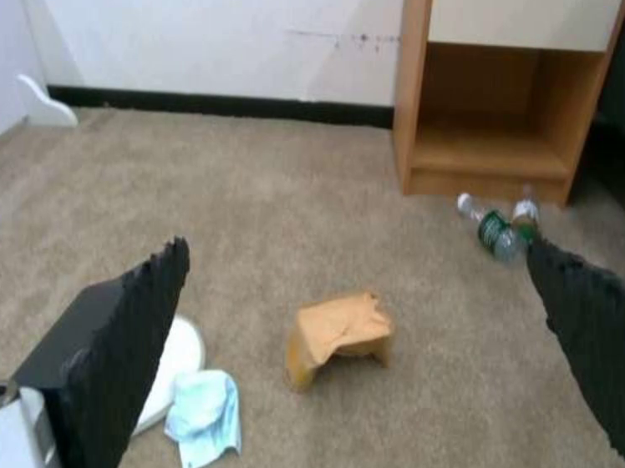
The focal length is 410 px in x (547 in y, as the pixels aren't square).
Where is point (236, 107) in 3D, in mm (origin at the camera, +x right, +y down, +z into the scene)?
(-238, -297, 1285)

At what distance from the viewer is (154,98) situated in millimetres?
1297

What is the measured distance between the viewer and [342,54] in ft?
3.932

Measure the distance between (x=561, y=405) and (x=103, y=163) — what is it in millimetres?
1097

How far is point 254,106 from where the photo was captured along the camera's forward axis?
1.279 m

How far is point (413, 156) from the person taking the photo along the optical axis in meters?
0.990

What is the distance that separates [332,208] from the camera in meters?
0.955

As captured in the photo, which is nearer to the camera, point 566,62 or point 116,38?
point 566,62

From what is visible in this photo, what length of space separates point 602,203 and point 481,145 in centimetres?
31.0

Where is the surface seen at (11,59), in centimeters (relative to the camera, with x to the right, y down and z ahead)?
(-84.8, -36.8, 116.6)

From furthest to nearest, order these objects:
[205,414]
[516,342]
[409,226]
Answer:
[409,226] → [516,342] → [205,414]

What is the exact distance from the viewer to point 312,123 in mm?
1278

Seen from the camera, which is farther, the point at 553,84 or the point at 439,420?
the point at 553,84

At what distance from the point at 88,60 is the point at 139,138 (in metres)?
0.291

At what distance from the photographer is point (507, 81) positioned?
116.1cm

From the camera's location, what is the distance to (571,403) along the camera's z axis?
1.966 ft

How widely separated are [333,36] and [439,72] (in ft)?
1.030

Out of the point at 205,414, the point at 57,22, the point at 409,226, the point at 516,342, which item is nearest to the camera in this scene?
the point at 205,414

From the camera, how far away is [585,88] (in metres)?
0.885

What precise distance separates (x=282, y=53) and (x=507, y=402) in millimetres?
935

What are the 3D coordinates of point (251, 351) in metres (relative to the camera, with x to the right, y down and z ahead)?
(-0.102, 0.146, 0.662)

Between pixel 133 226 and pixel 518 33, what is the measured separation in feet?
2.835

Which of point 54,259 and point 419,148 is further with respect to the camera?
point 419,148
